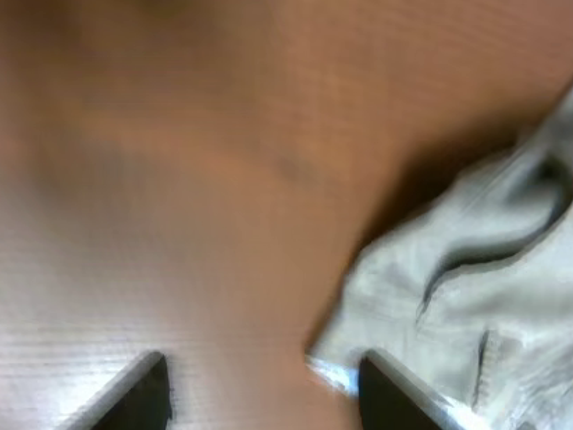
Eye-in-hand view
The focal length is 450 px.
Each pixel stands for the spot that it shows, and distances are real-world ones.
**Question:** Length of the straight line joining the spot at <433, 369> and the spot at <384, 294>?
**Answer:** 0.066 meters

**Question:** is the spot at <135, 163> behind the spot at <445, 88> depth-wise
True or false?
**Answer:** false

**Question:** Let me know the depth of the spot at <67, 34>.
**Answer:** 0.172 meters

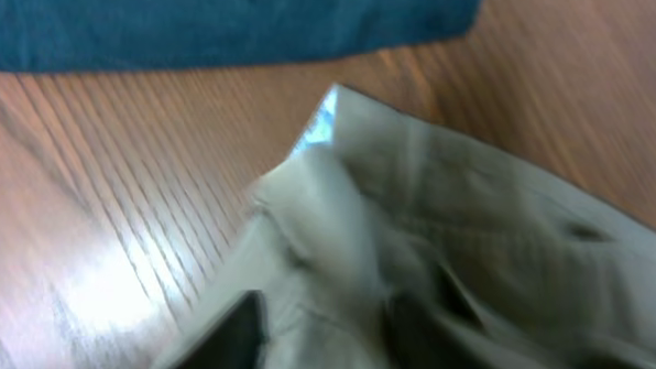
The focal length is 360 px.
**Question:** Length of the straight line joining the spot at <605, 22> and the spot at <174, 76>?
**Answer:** 0.277 meters

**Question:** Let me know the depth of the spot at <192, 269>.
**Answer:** 0.192 meters

